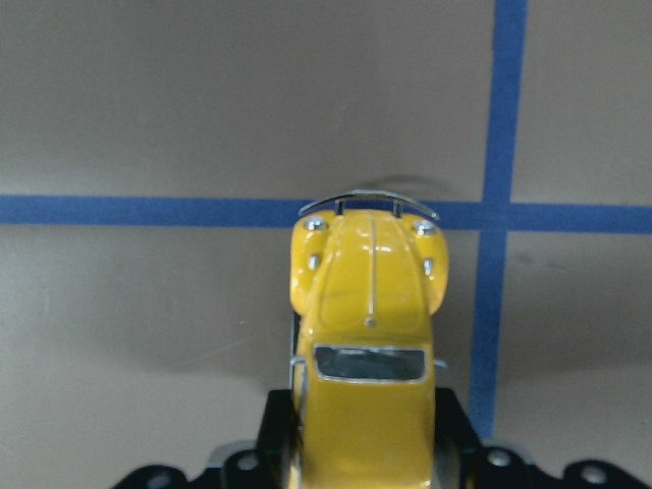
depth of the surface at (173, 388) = 177 mm.
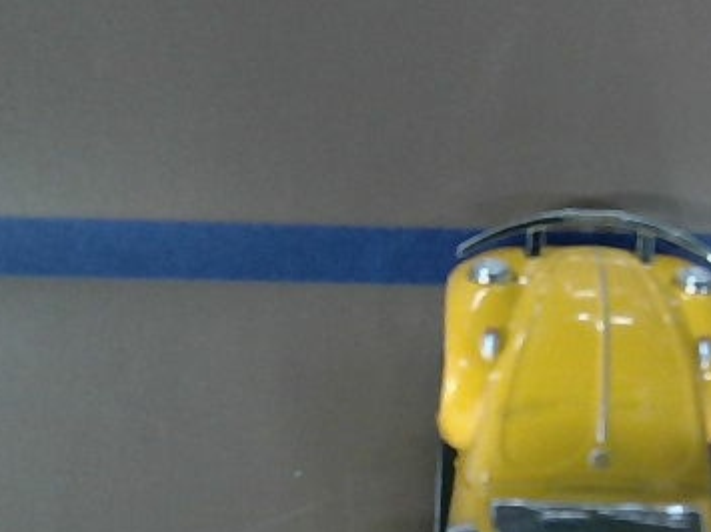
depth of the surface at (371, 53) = 164 mm.
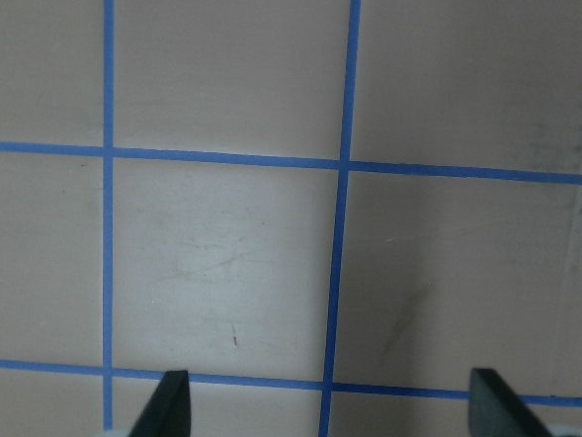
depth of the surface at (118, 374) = 510 mm.
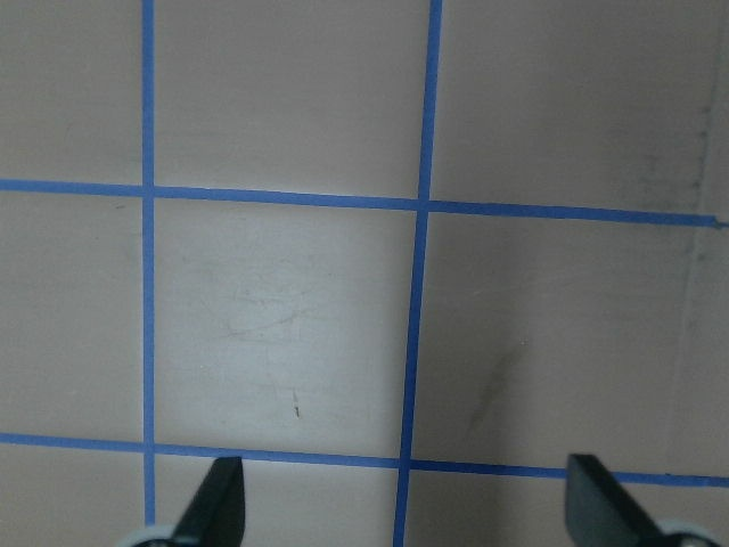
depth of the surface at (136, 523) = 512 mm.
